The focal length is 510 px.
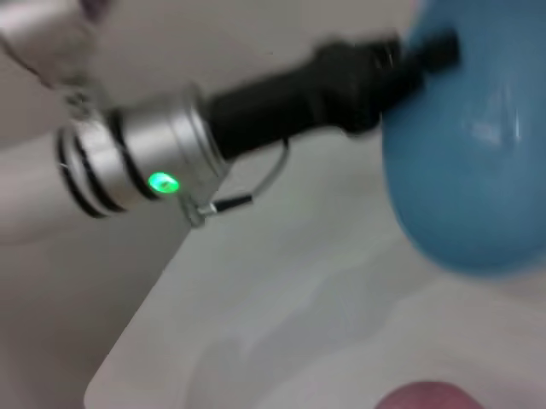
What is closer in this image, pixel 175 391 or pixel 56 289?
pixel 175 391

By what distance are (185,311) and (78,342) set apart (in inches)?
18.00

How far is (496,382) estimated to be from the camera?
324mm

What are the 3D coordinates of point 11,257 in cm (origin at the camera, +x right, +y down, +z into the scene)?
(-45.8, 8.9, 89.4)

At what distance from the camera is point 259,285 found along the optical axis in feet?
1.861

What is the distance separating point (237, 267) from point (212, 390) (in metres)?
0.148

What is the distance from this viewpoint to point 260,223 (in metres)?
0.637

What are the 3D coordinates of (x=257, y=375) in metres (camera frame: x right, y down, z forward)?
(-0.020, 0.161, 0.491)

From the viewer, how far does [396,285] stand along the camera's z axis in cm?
42.1

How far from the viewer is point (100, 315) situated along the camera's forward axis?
1017 mm

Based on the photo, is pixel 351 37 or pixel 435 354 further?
pixel 351 37

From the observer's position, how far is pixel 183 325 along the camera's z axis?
2.106 ft

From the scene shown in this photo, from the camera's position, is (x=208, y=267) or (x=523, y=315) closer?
(x=523, y=315)

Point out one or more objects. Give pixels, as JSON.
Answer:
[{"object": "bowl", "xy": [478, 145]}]

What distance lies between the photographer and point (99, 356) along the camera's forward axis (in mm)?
1033

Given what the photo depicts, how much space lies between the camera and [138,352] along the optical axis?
690mm

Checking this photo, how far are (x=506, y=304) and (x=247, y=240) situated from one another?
349mm

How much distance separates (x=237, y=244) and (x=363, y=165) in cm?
20.1
